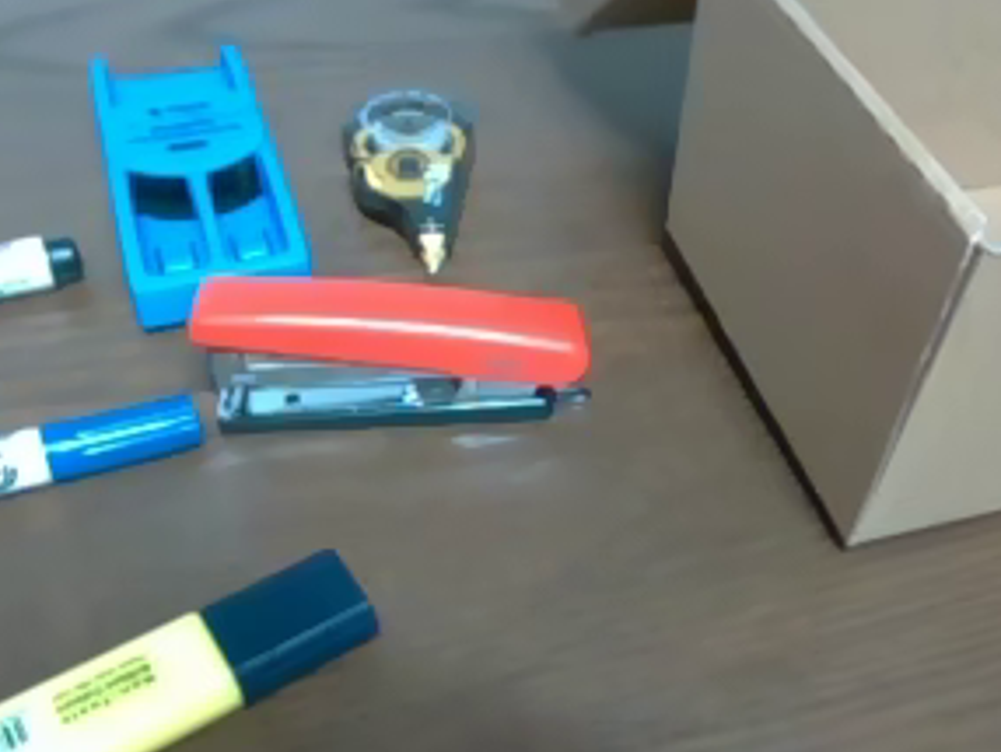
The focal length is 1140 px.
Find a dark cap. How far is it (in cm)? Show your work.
Pixel: (292, 620)
Edges: (226, 657), (361, 589)
Size in pixels = √((361 - 226)² + (657 - 589)²) = 151 px
True size ≈ 3.2 cm
Depth = focal length · true size / size in pixels = 1140 · 3.2 / 151 = 24.2 cm
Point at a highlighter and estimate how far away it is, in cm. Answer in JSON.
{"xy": [138, 697], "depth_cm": 23.7}
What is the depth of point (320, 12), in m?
0.491
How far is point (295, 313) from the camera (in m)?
0.292
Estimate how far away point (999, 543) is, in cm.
29.8
